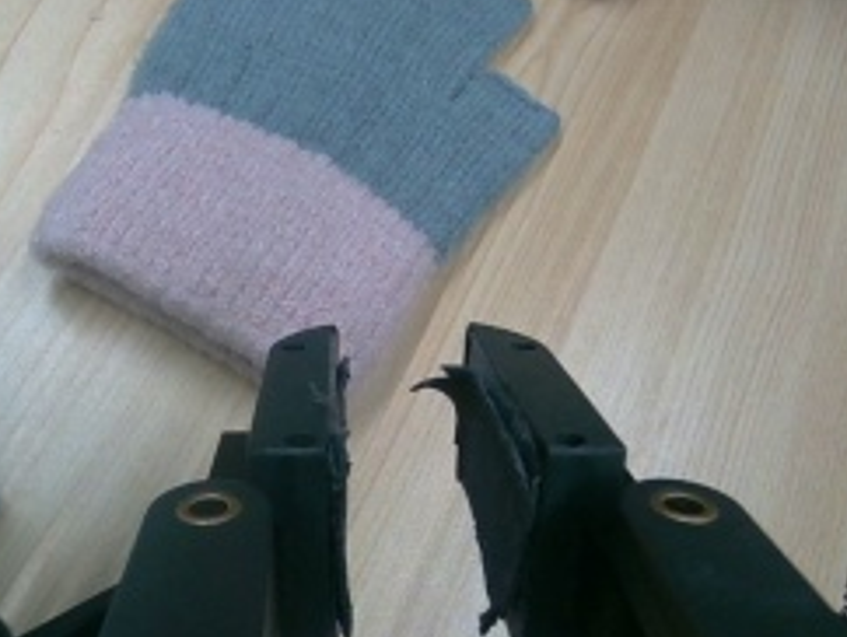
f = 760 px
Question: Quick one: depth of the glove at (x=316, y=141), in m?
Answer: 0.184

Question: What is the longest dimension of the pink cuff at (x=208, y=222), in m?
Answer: 0.081

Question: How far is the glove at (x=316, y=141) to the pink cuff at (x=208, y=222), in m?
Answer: 0.038

